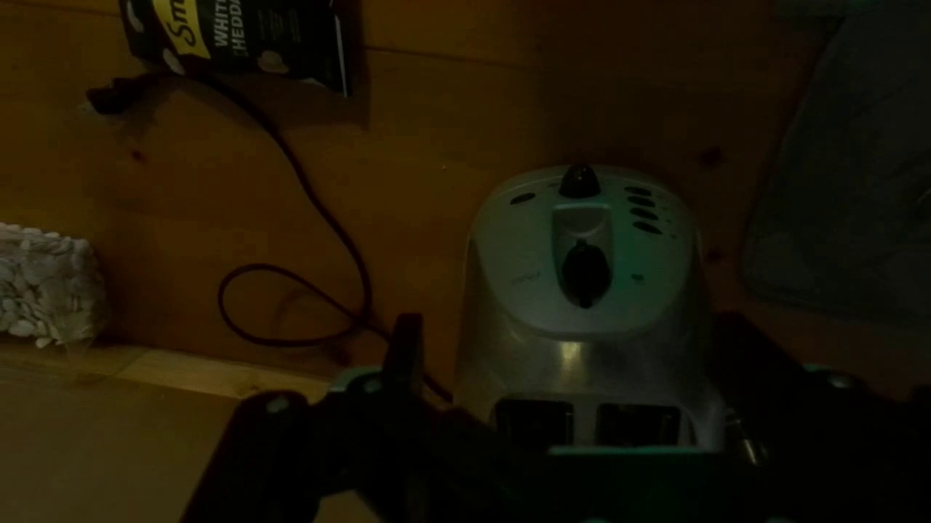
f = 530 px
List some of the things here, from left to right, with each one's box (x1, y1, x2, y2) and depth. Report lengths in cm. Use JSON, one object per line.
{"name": "bag of white beans", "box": [0, 223, 110, 348], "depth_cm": 46.0}
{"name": "black popcorn bag", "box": [120, 0, 348, 96], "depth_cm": 32.8}
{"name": "silver toaster", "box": [454, 165, 725, 451], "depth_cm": 24.3}
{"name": "gray cloth mat", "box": [743, 0, 931, 328], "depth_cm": 36.8}

